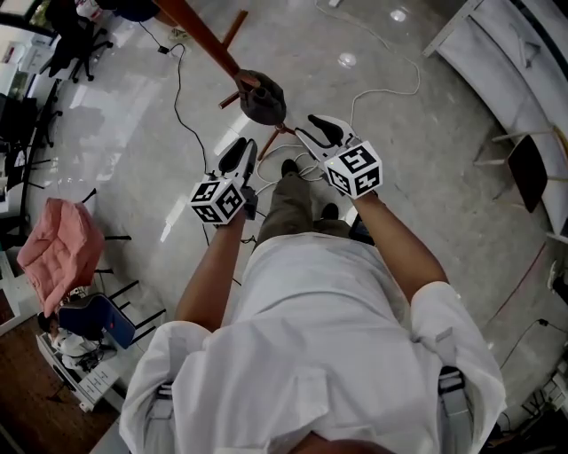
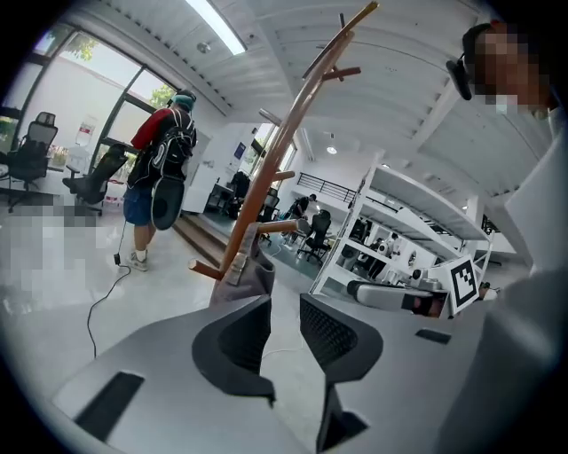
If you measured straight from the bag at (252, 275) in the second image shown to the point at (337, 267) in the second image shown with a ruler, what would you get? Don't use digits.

Six feet

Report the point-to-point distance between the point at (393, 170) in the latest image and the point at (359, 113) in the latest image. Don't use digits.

Four feet

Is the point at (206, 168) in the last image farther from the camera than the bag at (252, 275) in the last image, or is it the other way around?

The point at (206, 168) in the last image

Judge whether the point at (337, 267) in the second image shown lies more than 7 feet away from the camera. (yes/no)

No

